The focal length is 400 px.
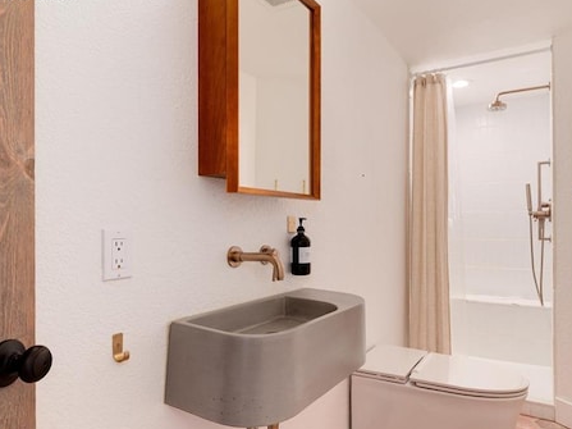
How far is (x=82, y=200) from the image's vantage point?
0.92 metres

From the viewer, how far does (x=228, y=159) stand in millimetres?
1141

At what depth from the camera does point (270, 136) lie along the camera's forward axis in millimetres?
1391

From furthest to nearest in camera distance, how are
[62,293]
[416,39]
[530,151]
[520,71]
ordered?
1. [530,151]
2. [520,71]
3. [416,39]
4. [62,293]

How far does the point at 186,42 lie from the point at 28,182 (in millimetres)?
626

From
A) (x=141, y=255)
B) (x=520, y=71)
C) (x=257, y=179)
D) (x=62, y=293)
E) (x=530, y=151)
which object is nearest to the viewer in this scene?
(x=62, y=293)

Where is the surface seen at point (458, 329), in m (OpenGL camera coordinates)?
(1.22, -0.81, -2.70)

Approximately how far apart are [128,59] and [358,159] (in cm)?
134

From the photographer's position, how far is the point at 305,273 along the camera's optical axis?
1.53 metres

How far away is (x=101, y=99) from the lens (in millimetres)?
962

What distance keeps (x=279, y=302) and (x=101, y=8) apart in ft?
3.35

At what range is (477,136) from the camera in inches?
148

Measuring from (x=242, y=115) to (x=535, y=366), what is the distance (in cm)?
307

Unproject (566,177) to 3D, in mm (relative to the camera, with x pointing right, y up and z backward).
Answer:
(1656, 219, -2226)

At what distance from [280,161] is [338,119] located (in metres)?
0.62

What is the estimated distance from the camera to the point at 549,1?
1.98 metres

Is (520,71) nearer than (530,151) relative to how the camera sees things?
Yes

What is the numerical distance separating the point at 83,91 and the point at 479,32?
2266mm

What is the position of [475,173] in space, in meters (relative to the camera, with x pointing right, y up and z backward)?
(1.85, 0.40, -3.76)

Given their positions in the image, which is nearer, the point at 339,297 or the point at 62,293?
the point at 62,293

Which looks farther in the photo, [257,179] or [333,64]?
[333,64]

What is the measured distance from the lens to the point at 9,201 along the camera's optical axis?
0.70 metres

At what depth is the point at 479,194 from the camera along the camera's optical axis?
12.2ft
